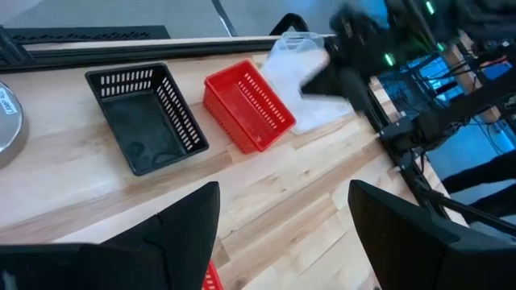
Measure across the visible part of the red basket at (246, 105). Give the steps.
Actual size ≈ 12.1 cm
Opposite edges: (220, 126), (269, 88)
Size in pixels = sqrt((269 - 220)^2 + (126 - 88)^2) = 62 px
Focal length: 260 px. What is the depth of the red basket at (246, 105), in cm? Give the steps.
Depth = focal length * actual size / size in pixels = 260 * 12.1 / 62 = 50.7 cm
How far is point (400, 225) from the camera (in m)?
0.07
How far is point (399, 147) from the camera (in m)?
0.73
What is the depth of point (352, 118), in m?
0.73
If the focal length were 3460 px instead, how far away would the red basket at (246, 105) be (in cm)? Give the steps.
Depth = focal length * actual size / size in pixels = 3460 * 12.1 / 62 = 675.3 cm
